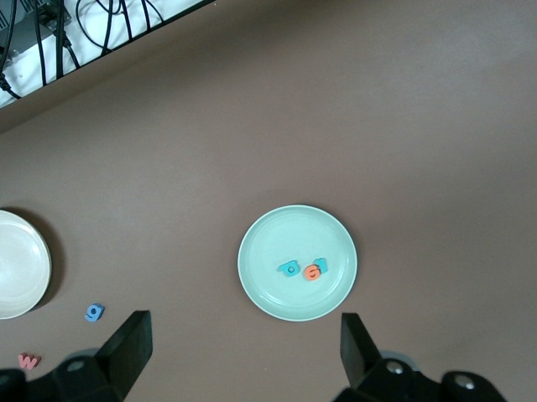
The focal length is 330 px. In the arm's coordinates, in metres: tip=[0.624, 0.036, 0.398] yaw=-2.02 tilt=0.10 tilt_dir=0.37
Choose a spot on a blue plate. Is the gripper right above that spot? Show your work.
Blue plate: pixel (295, 239)
Spot straight below the gripper: (279, 226)
Error right in the image ≈ 0.029 m
Error up in the image ≈ -0.023 m
Image right, in the arm's axes = (cos(yaw), sin(yaw)) = (cos(-2.02), sin(-2.02)) = (-0.434, -0.901)
Image up, in the arm's axes = (-sin(yaw), cos(yaw)) = (0.901, -0.434)
Move = error right · image right + error up · image up = 0.029 · (-0.434, -0.901) + (-0.023) · (0.901, -0.434) = (-0.033, -0.016) m
Goal = tip + move = (0.624, 0.036) + (-0.033, -0.016) = (0.591, 0.020) m
Distance to move = √((-0.033)² + (-0.016)²) = 0.037 m
Lined up (within 0.02 m)? 0.037 ≥ 0.02, so no
